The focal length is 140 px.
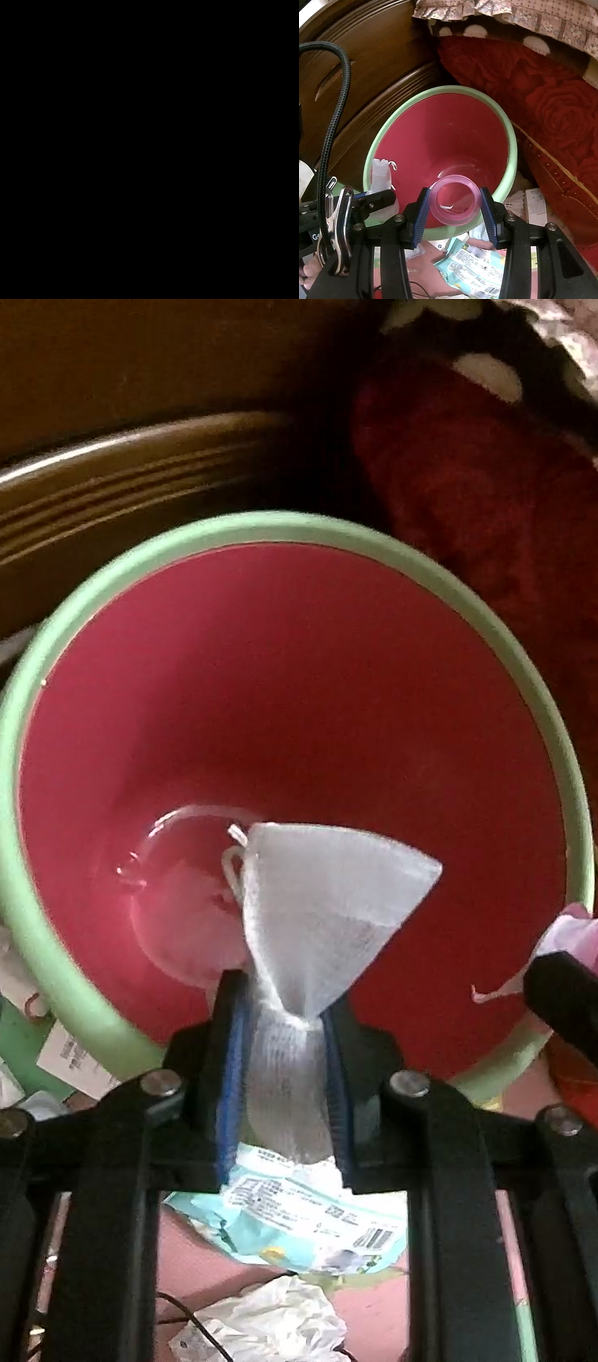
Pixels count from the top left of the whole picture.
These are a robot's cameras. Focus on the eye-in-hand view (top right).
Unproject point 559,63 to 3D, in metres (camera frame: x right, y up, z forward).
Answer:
(0.111, 0.090, 0.089)

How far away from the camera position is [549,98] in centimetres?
13.0

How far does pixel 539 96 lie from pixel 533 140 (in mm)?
84

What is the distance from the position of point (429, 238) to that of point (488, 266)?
24.1cm

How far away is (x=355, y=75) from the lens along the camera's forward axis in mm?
181

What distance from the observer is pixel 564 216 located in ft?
0.737

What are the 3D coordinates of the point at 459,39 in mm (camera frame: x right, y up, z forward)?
(16, 174, 172)

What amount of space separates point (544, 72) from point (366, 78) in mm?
273

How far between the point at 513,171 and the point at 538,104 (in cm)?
9.6

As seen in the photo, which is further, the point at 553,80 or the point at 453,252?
the point at 453,252

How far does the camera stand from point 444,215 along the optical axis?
0.114 meters

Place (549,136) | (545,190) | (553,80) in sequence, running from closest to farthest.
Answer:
(553,80) → (549,136) → (545,190)

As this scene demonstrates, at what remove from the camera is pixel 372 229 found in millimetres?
65

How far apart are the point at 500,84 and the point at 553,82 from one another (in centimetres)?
8.7

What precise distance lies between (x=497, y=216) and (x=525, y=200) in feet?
0.963

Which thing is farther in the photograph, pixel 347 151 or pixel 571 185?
pixel 347 151

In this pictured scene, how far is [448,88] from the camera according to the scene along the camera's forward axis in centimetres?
22.4

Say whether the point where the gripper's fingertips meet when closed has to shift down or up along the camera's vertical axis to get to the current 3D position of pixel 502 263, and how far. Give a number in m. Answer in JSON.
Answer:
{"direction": "down", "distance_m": 0.227}

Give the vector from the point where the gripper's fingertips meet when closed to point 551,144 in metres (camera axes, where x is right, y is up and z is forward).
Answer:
(0.145, 0.048, 0.040)

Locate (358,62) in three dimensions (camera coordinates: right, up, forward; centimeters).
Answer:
(-15.5, 14.9, 17.0)

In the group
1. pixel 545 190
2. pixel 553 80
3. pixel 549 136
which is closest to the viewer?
pixel 553 80

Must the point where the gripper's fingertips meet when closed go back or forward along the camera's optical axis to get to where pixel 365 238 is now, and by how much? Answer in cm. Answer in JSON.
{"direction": "back", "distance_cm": 7.1}

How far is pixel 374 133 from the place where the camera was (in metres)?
0.272

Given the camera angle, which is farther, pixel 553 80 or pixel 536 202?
pixel 536 202

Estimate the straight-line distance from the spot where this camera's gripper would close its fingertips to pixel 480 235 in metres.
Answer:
0.250

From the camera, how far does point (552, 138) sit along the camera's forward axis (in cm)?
16.1

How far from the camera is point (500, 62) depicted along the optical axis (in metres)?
0.156
